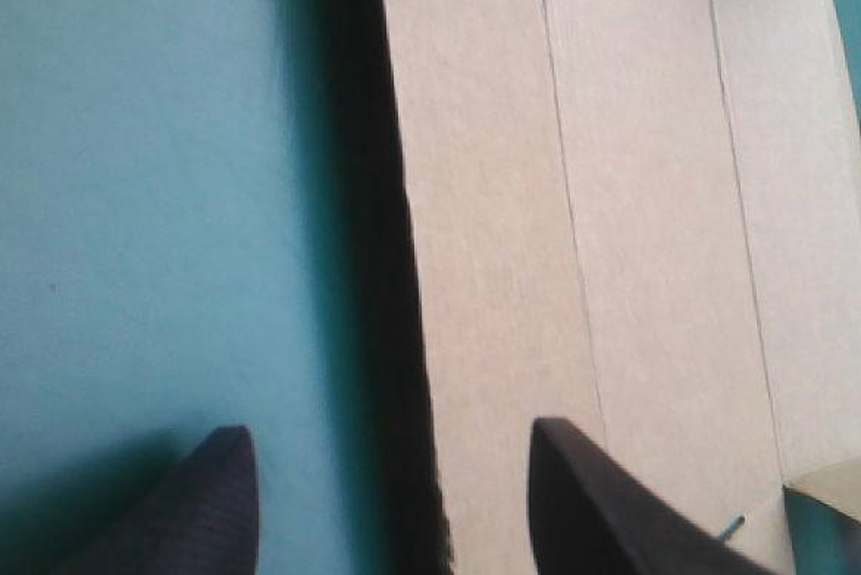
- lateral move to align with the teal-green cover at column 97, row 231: 5 cm to the left
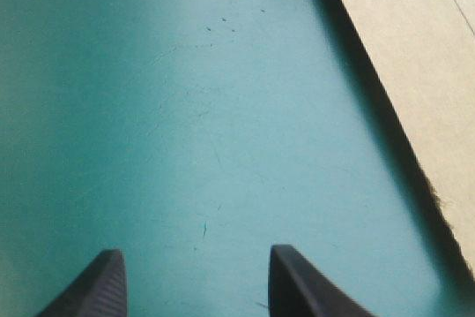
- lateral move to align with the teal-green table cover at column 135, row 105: 4 cm to the left
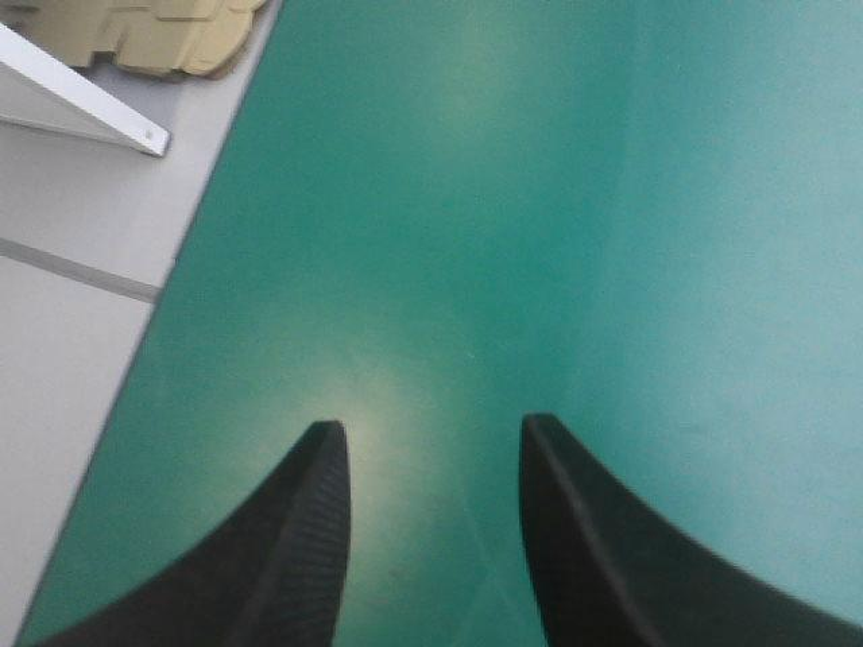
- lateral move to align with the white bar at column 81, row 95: 15 cm to the left
